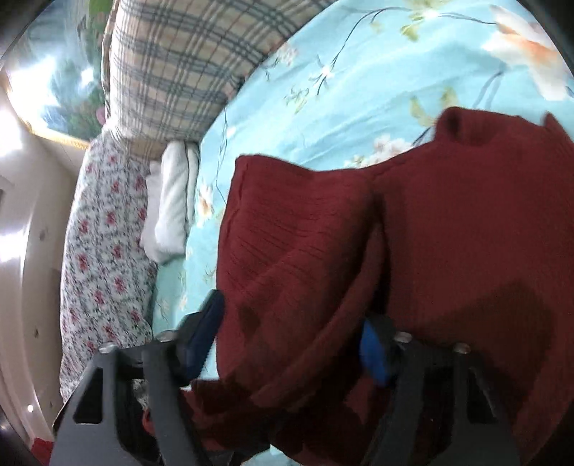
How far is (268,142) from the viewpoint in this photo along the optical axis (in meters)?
0.28

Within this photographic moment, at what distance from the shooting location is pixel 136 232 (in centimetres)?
65.5

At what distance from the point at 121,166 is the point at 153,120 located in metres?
0.31

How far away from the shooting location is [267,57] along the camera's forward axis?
0.27 m

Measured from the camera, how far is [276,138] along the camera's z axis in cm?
27.2

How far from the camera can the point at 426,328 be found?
0.09 m

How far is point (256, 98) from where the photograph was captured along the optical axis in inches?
12.31

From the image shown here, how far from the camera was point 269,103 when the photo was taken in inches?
11.50

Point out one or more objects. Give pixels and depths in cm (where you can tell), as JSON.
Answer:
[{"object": "folded white cloth", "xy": [172, 201], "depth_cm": 52.8}, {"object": "sweater", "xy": [298, 251]}, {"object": "floral quilt", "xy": [104, 251], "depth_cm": 52.8}]

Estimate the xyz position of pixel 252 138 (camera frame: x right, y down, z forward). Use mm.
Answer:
(-50, -155, 322)

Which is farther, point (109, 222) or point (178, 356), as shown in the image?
point (109, 222)

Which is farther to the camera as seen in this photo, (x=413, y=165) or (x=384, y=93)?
(x=384, y=93)

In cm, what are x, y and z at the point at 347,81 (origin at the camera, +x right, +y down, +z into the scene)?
(6.5, -15.9, 18.0)

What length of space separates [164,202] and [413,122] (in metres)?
0.59

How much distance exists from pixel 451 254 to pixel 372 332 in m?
0.06

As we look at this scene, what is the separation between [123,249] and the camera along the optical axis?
0.59 m

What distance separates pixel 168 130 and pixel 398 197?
0.57m

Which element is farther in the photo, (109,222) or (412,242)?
(109,222)
